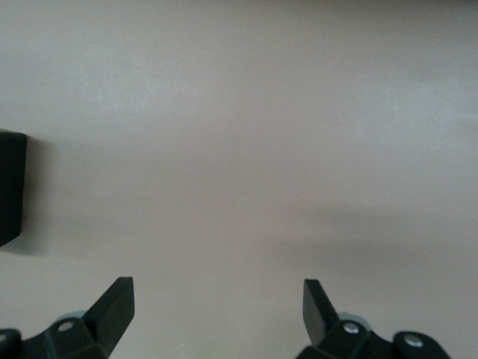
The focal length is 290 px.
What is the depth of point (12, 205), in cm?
56.1
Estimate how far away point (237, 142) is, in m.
0.576
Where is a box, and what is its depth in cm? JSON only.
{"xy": [10, 187], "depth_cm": 54.8}
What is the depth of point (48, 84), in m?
0.560
